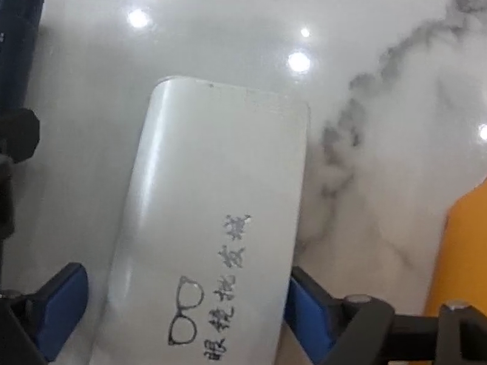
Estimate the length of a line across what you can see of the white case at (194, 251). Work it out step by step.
Real span ≈ 5.4 cm
Opposite edges: (118, 236), (289, 271)
Span in the image = sqrt((289 - 118)^2 + (271 - 236)^2) = 175 px
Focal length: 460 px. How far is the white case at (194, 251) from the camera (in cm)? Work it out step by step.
Distance from the camera = focal length * real span / span in the image = 460 * 5.4 / 175 = 14.2 cm
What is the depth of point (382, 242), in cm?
16.7
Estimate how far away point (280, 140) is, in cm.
14.7
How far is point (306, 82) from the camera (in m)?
0.19
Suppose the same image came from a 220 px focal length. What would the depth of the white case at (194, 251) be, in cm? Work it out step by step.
Distance from the camera = focal length * real span / span in the image = 220 * 5.4 / 175 = 6.8 cm
